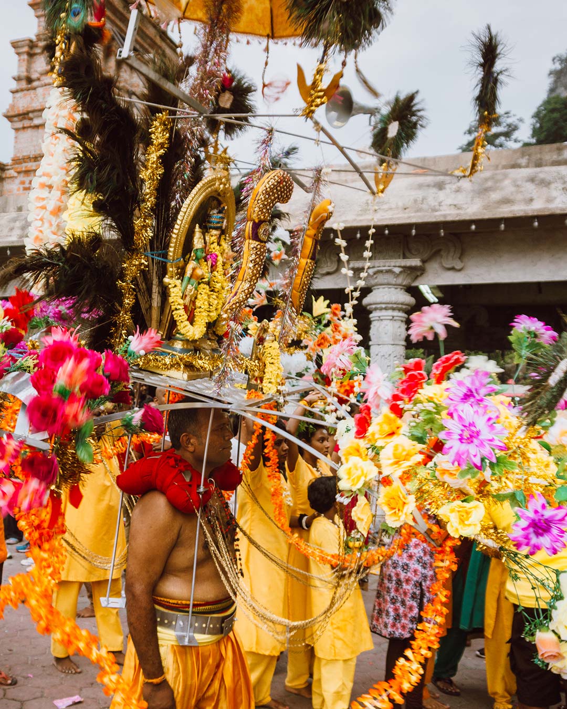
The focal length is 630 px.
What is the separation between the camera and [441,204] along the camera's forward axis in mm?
6621

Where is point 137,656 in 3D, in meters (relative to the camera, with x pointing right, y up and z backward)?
(-0.51, -1.06, -2.20)

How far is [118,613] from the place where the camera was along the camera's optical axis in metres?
4.67

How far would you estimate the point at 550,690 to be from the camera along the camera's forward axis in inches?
122

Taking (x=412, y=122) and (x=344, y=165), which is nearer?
(x=412, y=122)

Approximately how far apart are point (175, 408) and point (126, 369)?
0.25 meters

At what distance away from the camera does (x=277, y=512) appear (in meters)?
3.86

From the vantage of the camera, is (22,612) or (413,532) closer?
(413,532)

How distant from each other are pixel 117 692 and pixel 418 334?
6.04 feet

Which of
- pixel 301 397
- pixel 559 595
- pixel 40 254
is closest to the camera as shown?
pixel 559 595

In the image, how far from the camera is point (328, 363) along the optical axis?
315cm

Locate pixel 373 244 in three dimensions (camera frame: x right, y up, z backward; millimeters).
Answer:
(974, 1191, -6816)

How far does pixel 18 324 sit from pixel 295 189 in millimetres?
5278

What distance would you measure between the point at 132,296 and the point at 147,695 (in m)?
1.48

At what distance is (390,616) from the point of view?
3.47 m

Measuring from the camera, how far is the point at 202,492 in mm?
2295

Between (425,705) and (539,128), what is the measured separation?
19627 millimetres

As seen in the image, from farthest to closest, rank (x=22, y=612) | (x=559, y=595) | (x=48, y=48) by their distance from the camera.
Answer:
(x=22, y=612) > (x=48, y=48) > (x=559, y=595)

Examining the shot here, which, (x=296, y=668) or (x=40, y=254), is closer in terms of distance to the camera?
(x=40, y=254)

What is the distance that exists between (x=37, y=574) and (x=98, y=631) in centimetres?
231

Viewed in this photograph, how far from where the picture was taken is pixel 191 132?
268 cm

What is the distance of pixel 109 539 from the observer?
14.0ft

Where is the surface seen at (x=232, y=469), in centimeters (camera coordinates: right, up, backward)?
(-21, -47, -258)
